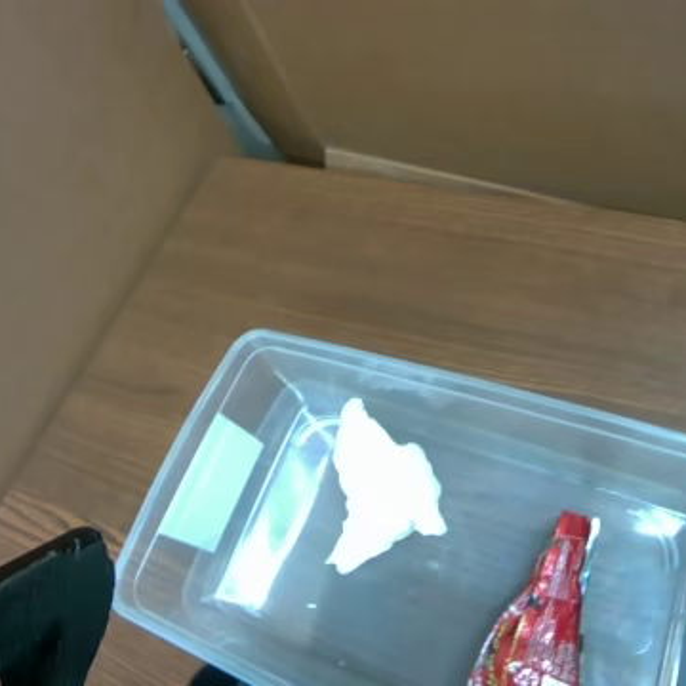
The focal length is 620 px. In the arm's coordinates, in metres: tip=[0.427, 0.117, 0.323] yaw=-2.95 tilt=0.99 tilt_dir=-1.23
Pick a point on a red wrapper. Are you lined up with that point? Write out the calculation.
Red wrapper: pixel (532, 645)
Spot straight below the gripper: (515, 661)
Gap right in the picture ≈ 0.010 m
Gap up in the picture ≈ 0.008 m
Picture right, in the arm's axes = (cos(yaw), sin(yaw)) = (cos(-2.95), sin(-2.95)) = (-0.982, -0.190)
Picture up, in the arm's axes = (-sin(yaw), cos(yaw)) = (0.190, -0.982)
Move = gap right × picture right + gap up × picture up = 0.010 × (-0.982, -0.190) + 0.008 × (0.190, -0.982) = (-0.008, -0.010) m
Target = tip + move = (0.427, 0.117) + (-0.008, -0.010) = (0.419, 0.107) m
Length of the move = √((-0.008)² + (-0.010)²) = 0.013 m
Lined up (within 0.02 m)? 0.013 < 0.02, so yes
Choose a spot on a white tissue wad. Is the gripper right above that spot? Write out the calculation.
White tissue wad: pixel (389, 483)
Spot straight below the gripper: (515, 661)
Gap right in the picture ≈ -0.071 m
Gap up in the picture ≈ 0.101 m
Picture right, in the arm's axes = (cos(yaw), sin(yaw)) = (cos(-2.95), sin(-2.95)) = (-0.982, -0.190)
Picture up, in the arm's axes = (-sin(yaw), cos(yaw)) = (0.190, -0.982)
Move = gap right × picture right + gap up × picture up = -0.071 × (-0.982, -0.190) + 0.101 × (0.190, -0.982) = (0.089, -0.086) m
Target = tip + move = (0.427, 0.117) + (0.089, -0.086) = (0.516, 0.031) m
Length of the move = √(0.089² + (-0.086)²) = 0.124 m
Lined up (within 0.02 m)? 0.124 ≥ 0.02, so no
